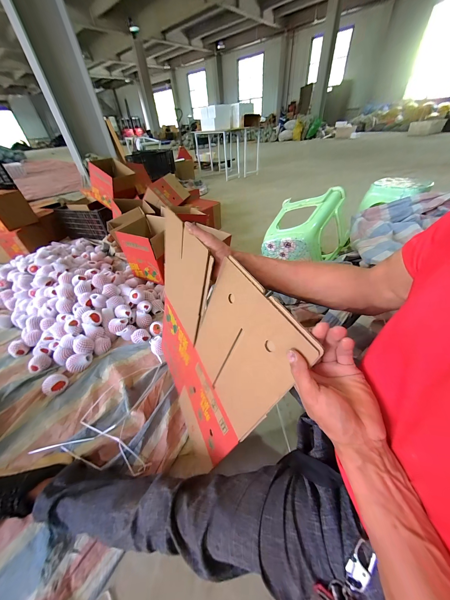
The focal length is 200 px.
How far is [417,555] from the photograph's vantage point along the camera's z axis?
0.599ft

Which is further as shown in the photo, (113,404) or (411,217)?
(411,217)

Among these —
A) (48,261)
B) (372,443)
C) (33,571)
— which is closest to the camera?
(372,443)

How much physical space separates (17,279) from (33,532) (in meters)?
1.300

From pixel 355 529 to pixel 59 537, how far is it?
27.08 inches

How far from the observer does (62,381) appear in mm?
807

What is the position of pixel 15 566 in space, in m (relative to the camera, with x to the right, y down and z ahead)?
(-0.487, 0.620, 0.475)

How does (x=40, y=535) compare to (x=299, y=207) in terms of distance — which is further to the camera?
(x=299, y=207)

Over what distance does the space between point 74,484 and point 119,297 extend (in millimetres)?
770

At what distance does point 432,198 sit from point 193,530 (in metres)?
1.710

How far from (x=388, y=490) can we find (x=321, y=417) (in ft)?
0.276

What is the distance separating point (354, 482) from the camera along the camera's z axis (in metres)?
0.214

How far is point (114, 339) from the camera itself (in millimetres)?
1014

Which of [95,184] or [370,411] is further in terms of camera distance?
[95,184]

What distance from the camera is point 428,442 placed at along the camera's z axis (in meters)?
0.185

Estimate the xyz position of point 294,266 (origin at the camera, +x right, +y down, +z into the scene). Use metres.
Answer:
(0.134, -0.064, 0.394)

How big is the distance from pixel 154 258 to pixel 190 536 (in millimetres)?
1062

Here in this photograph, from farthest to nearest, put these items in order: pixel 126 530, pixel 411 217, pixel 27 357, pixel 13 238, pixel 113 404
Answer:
pixel 13 238
pixel 411 217
pixel 27 357
pixel 113 404
pixel 126 530

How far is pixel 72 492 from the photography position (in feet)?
1.606

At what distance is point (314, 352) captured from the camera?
259 millimetres

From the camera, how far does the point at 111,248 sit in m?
1.751

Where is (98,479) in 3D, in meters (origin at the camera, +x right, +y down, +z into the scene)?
(-0.328, 0.467, 0.532)

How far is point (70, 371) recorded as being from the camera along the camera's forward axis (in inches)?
34.39
